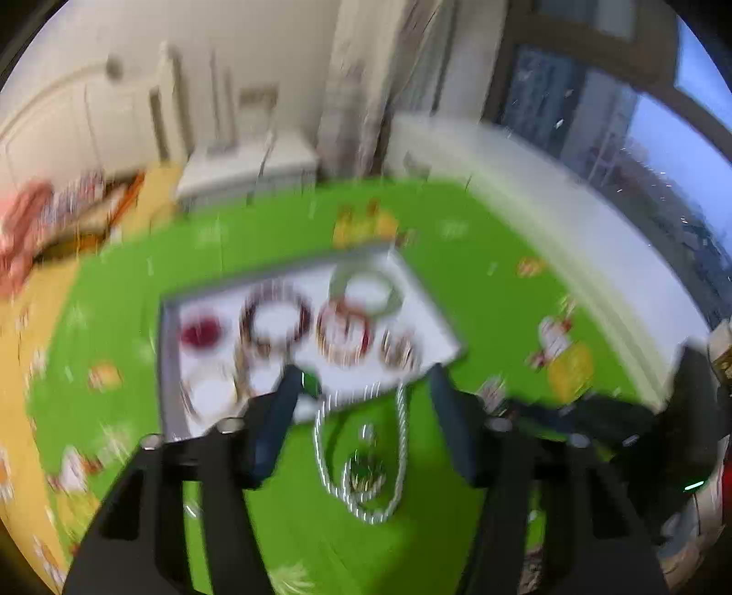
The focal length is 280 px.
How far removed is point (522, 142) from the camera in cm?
74.2

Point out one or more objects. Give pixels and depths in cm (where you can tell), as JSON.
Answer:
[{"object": "white pearl necklace", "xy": [362, 462]}, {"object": "grey jewelry tray", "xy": [167, 366], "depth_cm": 22.9}]

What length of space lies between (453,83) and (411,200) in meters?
0.646

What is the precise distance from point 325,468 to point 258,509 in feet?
0.235

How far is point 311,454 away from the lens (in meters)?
0.214

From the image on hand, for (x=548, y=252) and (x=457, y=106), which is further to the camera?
(x=457, y=106)

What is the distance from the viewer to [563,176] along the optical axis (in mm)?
580

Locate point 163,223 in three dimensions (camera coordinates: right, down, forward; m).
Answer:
(-0.630, -0.242, 0.691)

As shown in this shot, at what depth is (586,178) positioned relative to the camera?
62.1 cm

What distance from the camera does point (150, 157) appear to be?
2.807ft

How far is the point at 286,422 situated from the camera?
96 mm

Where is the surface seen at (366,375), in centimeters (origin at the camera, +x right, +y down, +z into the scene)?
(0.1, 7.1, 26.5)

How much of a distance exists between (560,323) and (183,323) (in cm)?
48.5

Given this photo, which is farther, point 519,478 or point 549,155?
point 549,155

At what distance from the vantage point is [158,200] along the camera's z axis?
0.746 m

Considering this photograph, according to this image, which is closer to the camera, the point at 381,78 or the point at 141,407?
the point at 141,407

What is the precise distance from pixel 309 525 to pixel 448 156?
2.288ft

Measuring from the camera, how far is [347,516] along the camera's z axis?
0.597 feet
